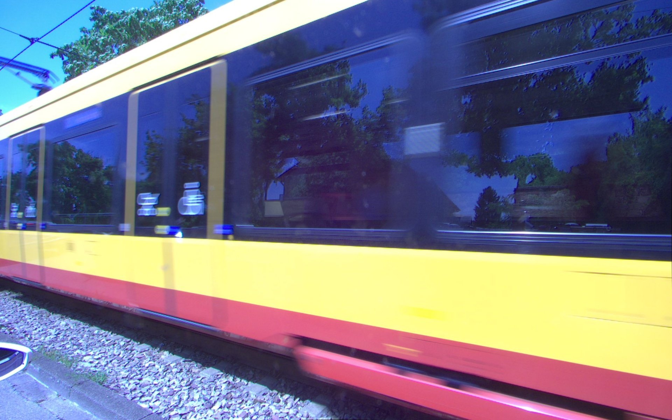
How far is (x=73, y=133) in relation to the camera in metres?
4.68

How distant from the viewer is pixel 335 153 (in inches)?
205

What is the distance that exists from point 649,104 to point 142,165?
515cm

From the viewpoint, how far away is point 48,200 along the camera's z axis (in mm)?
5505

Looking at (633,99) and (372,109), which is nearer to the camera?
(372,109)

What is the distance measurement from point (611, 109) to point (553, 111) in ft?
1.63

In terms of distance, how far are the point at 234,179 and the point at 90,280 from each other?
8.17ft

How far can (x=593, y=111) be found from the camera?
3.59m

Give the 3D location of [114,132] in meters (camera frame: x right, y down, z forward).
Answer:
(-2.68, -0.98, 4.15)

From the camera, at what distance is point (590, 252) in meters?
1.62

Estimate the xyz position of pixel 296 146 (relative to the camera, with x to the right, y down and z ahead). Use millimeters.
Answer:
(-651, -1101, 5641)

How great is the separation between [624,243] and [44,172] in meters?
7.15

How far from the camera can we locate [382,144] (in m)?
2.23

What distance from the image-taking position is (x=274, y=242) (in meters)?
2.67

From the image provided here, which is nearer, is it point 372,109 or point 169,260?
point 372,109

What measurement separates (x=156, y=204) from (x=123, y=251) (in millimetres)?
834

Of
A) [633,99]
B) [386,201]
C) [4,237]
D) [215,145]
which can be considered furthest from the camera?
[4,237]

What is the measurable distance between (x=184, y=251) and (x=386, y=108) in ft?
7.52

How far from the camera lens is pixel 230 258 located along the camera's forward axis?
2.95 m

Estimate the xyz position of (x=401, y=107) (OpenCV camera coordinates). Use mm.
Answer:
(413, -661, 2167)

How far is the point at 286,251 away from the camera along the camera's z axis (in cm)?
260

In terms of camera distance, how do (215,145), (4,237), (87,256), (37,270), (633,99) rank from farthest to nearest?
1. (4,237)
2. (37,270)
3. (87,256)
4. (633,99)
5. (215,145)

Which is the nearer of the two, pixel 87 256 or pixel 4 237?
pixel 87 256
